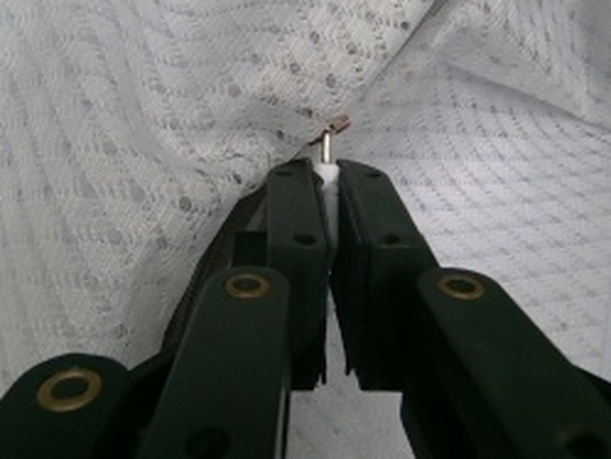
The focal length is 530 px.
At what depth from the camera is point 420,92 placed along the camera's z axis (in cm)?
14.0

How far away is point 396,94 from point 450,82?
0.068ft

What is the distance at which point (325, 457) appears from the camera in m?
0.109

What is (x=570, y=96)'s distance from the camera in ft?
0.490

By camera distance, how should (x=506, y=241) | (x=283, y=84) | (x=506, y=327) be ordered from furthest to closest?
(x=506, y=241), (x=283, y=84), (x=506, y=327)

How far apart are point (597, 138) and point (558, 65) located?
0.088ft

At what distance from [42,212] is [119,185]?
0.70 inches

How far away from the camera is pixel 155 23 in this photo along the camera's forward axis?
0.126 metres

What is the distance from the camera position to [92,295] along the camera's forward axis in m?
0.099

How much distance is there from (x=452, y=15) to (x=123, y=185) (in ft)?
0.273

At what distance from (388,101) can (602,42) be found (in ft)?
0.199

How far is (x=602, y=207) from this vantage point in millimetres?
147

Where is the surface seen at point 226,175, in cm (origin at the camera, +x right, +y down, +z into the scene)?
(-1.5, -1.0, 9.8)

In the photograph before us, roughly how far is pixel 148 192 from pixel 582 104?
0.124 meters

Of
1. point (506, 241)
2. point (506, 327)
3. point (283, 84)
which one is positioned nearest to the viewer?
point (506, 327)

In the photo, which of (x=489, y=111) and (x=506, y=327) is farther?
(x=489, y=111)

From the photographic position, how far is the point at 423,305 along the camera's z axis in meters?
0.063

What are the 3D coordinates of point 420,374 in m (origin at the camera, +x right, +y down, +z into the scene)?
(0.014, 0.018, 0.068)

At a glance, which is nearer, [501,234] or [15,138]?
[15,138]

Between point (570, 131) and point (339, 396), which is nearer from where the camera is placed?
point (339, 396)

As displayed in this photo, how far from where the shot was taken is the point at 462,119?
145 millimetres

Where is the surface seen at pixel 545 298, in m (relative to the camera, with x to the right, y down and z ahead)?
(0.060, 0.017, 0.135)

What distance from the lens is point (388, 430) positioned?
0.113 m
